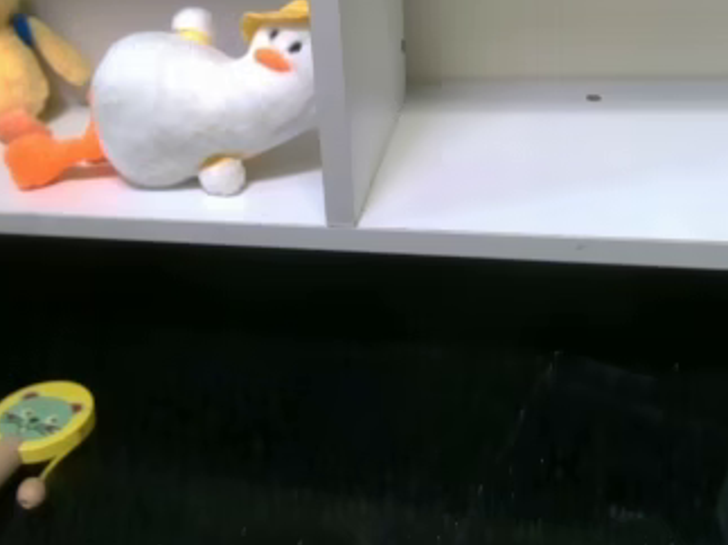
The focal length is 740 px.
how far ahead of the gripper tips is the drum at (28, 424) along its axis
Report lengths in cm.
The drum at (28, 424): 17.5 cm.
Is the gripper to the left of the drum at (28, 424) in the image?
no
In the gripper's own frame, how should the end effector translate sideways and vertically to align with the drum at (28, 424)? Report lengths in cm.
It's 12.5 cm to the left and 17.3 cm down.
